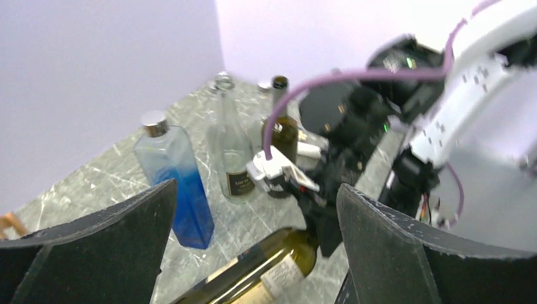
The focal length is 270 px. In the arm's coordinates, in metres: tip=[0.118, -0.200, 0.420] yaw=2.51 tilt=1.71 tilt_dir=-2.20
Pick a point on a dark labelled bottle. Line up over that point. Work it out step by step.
Dark labelled bottle: pixel (284, 142)
Going straight down, the gripper lands: below the image
Error right in the image ≈ 0.036 m
Error up in the image ≈ 0.300 m
Image right, in the arm's axes = (cos(yaw), sin(yaw)) = (cos(2.51), sin(2.51)) = (-0.807, 0.590)
Image up, in the arm's axes = (-sin(yaw), cos(yaw)) = (-0.590, -0.807)
Move = error right × image right + error up × image up = 0.036 × (-0.807, 0.590) + 0.300 × (-0.590, -0.807) = (-0.206, -0.221) m
New position = tip + move = (0.118, -0.200) + (-0.206, -0.221) = (-0.088, -0.421) m
Distance to move = √((-0.206)² + (-0.221)²) = 0.302 m
Lined up to begin with (within 0.02 m)? 0.302 ≥ 0.02, so no
